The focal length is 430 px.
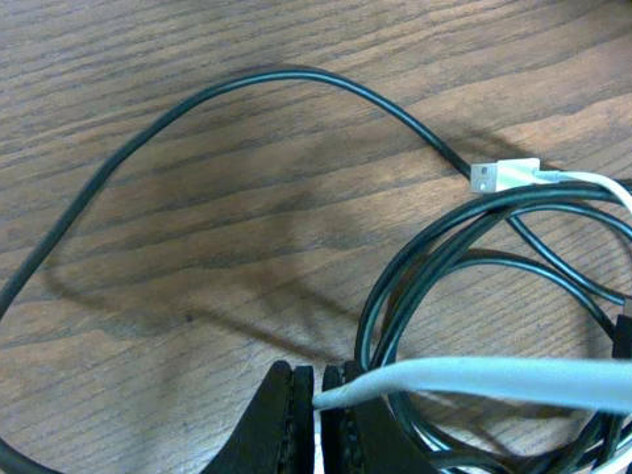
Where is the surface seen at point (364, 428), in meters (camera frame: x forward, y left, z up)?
(0.066, -0.007, -0.030)

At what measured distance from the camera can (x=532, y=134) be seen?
19.7 cm

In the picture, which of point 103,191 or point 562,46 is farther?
point 562,46

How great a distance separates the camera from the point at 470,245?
18.5 centimetres

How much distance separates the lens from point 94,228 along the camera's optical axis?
0.168 m

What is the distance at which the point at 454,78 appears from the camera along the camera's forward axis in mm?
197

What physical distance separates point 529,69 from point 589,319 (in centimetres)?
11.9

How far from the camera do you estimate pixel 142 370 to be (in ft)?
0.532

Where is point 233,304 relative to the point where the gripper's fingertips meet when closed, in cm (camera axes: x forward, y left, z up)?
(7.5, 3.2, 0.7)

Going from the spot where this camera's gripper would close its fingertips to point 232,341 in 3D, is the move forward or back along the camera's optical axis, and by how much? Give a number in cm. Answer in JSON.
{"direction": "forward", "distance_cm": 7.2}

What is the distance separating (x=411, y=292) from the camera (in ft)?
0.551

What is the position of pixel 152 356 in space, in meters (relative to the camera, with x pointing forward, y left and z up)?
(0.163, 0.063, -0.046)

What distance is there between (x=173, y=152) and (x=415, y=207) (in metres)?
0.105

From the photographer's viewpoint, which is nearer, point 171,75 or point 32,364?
point 32,364

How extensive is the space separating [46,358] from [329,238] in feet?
0.384

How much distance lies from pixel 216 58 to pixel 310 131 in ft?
0.168

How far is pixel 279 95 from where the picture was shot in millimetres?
185

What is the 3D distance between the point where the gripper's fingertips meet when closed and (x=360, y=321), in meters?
0.077

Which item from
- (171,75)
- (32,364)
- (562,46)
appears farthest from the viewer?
(562,46)

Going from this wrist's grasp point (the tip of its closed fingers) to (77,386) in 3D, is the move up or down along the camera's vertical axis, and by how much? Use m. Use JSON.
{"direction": "down", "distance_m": 0.022}

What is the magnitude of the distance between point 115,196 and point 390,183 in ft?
0.373

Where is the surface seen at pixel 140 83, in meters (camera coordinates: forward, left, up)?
(0.179, 0.074, 0.064)

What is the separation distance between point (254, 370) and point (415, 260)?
0.257 ft

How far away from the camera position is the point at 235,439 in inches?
2.46

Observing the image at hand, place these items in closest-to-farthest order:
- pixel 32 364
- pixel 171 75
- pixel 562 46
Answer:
pixel 32 364
pixel 171 75
pixel 562 46

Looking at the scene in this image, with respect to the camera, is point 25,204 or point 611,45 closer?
point 25,204

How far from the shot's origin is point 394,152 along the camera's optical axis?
188mm
